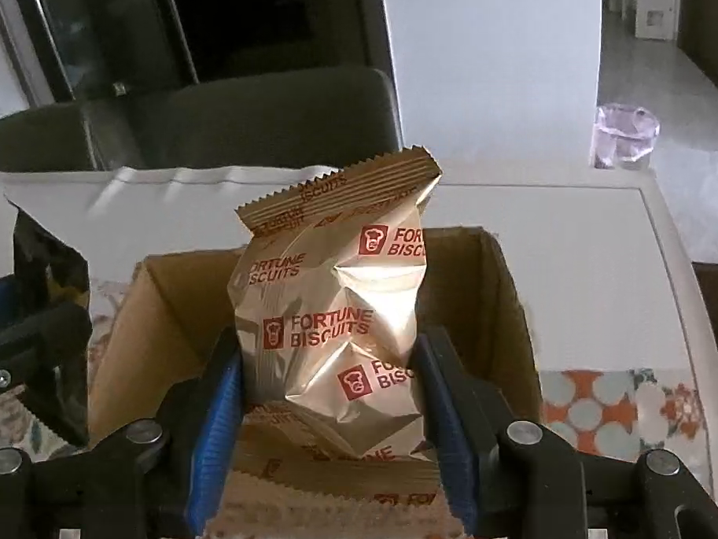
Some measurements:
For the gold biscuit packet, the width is 4.3 centimetres.
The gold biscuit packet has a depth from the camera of 10.3 centimetres.
